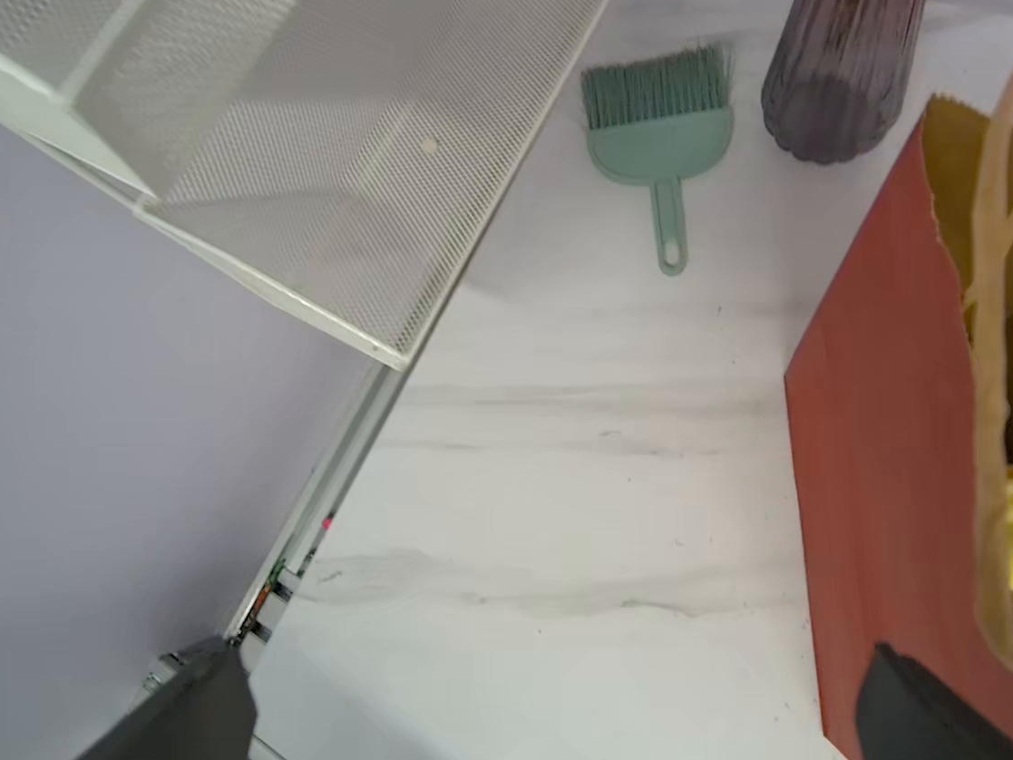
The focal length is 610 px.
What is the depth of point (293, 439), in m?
0.484
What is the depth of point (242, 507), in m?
0.459
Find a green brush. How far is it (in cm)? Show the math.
Position in the image: (655, 105)
Opposite edges: (601, 171), (721, 156)
Size in pixels = √((721 - 601)² + (171 - 156)²) = 121 px
Real size ≈ 9.9 cm
Distance = focal length · real size / size in pixels = 610 · 9.9 / 121 = 49.9 cm
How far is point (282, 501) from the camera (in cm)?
49.3
